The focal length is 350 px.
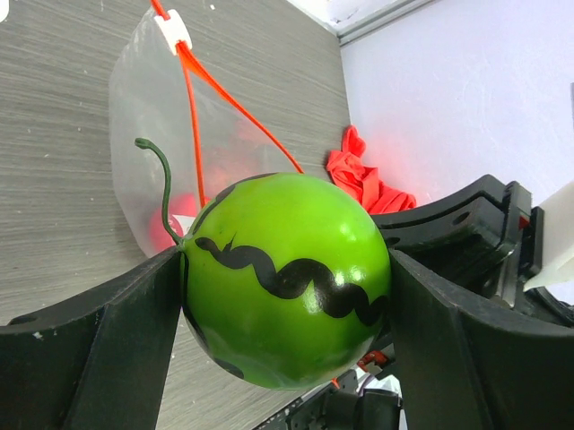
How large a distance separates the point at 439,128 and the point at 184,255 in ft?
2.471

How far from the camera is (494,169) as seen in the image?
69.2cm

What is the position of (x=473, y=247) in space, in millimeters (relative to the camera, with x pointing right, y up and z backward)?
(68, -11, -127)

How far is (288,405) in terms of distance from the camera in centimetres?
51.9

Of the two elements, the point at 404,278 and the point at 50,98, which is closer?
the point at 404,278

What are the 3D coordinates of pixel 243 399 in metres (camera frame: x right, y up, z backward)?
(-0.057, -0.240, -0.456)

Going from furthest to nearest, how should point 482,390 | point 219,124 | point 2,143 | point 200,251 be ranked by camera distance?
point 219,124
point 2,143
point 200,251
point 482,390

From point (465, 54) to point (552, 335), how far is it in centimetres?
81.6

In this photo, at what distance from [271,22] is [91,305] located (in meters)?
0.655

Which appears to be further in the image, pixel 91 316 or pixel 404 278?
pixel 404 278

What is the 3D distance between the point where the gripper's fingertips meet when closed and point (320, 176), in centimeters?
54.1

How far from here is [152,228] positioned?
0.384m

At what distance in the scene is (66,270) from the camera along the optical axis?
1.046 ft

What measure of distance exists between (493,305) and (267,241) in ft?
0.208

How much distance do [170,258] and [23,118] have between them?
28.3cm

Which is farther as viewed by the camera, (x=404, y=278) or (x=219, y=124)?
(x=219, y=124)

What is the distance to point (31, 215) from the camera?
0.304m

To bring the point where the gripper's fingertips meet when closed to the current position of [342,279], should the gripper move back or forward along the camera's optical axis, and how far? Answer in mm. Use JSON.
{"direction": "back", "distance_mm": 41}

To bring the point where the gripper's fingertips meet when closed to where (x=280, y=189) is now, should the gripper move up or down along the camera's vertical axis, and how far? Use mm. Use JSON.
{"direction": "up", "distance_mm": 26}

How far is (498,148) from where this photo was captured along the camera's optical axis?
68.8 centimetres

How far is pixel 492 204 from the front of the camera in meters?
0.139

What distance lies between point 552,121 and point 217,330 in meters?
0.757

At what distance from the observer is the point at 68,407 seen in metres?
0.070

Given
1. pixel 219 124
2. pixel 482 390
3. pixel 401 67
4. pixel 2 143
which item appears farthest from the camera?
pixel 401 67

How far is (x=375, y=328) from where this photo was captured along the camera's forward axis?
0.388ft

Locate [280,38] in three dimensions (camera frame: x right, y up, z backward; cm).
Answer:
(-1.3, 32.8, -64.1)

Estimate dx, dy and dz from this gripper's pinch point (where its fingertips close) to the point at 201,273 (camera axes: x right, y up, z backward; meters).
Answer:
(-0.025, -0.001, 0.036)
